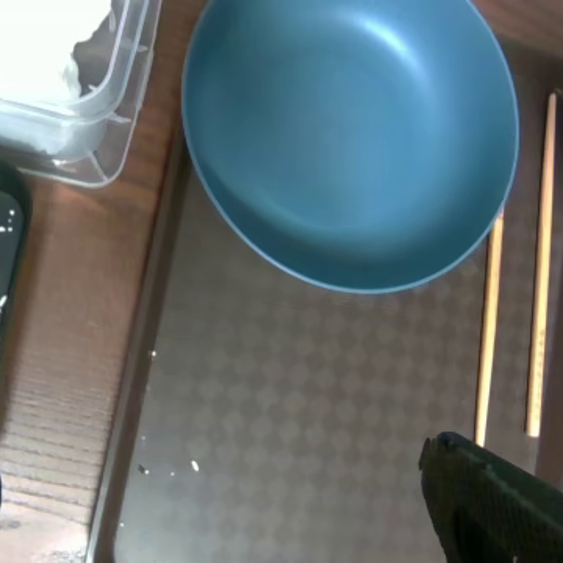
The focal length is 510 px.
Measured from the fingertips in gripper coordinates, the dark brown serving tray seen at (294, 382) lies 0.054 meters right, 0.121 meters down and 0.185 meters forward.
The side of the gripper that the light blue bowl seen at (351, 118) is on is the right.
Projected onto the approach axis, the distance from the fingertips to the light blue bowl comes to 0.272 meters.
